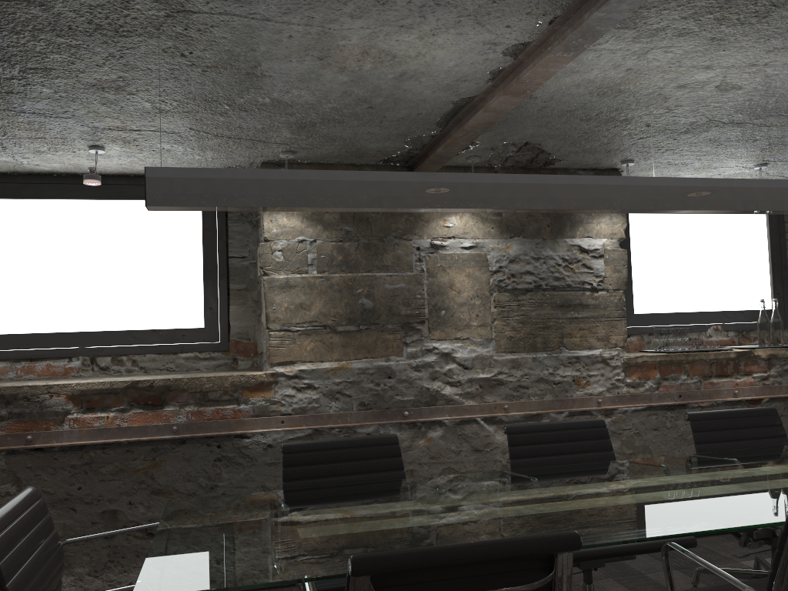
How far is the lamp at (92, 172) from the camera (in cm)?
315.5
